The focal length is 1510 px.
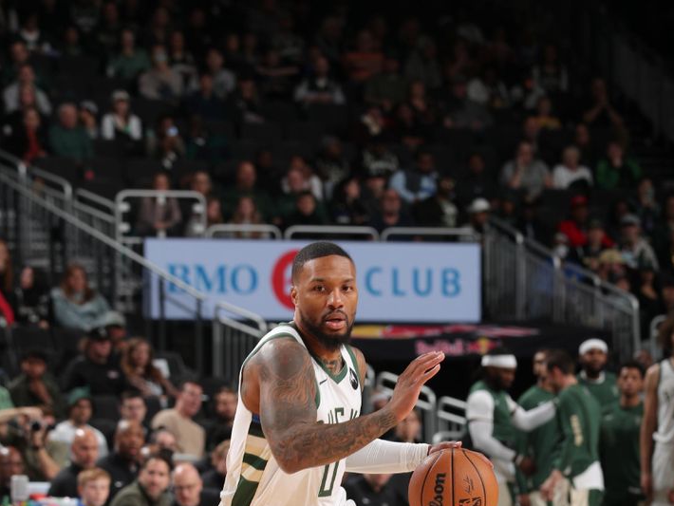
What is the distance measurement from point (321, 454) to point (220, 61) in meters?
15.8

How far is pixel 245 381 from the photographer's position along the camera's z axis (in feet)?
17.6

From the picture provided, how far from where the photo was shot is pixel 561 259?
18.3 m

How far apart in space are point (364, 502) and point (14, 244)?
19.9ft

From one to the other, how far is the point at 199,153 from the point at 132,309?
3.10 metres

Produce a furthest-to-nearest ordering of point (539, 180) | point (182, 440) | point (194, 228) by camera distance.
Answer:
point (539, 180), point (194, 228), point (182, 440)

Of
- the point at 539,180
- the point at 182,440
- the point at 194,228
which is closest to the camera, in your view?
the point at 182,440

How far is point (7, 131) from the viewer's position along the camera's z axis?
57.2 ft

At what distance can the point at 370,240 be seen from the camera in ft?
57.5

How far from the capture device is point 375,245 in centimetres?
1681

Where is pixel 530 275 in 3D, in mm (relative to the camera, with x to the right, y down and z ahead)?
(2296, 271, 17952)

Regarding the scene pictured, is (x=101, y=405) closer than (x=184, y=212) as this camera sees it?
Yes

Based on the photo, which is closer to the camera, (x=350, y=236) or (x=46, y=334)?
(x=46, y=334)

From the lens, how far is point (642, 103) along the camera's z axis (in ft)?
77.8

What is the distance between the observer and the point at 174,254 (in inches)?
638

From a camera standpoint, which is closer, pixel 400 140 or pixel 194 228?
pixel 194 228

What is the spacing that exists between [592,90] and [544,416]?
12082 mm

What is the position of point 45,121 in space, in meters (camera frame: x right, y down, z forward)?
(-3.44, -1.55, 17.84)

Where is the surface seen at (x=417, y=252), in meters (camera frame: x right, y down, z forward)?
(0.90, -0.01, 17.01)

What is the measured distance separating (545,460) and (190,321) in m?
5.52

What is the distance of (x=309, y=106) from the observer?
20365mm

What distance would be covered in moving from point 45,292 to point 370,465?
9528 millimetres

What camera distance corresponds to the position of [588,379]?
12.7 m
